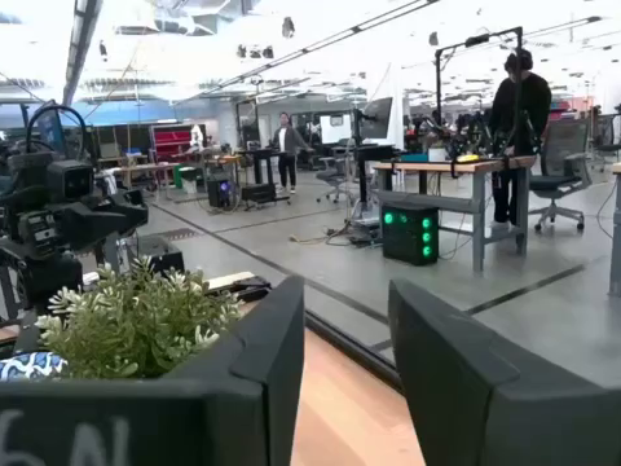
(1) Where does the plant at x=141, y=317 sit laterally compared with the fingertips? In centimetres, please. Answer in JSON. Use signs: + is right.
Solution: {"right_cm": -11.9}
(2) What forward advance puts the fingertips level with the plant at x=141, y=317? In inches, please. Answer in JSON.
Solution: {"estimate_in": 5.8}
